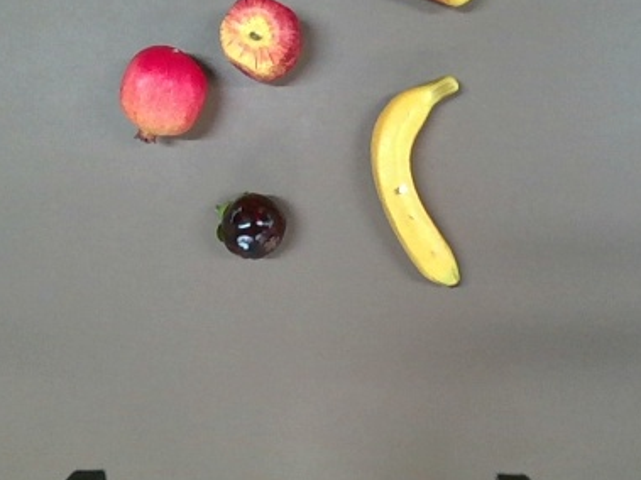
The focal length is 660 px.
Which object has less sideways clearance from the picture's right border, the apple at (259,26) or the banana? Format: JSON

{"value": "the banana"}

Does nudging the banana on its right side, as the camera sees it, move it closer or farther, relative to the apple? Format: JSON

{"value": "closer"}

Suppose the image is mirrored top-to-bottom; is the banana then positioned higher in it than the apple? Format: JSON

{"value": "yes"}

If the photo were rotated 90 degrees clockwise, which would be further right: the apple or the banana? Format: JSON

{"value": "the apple"}

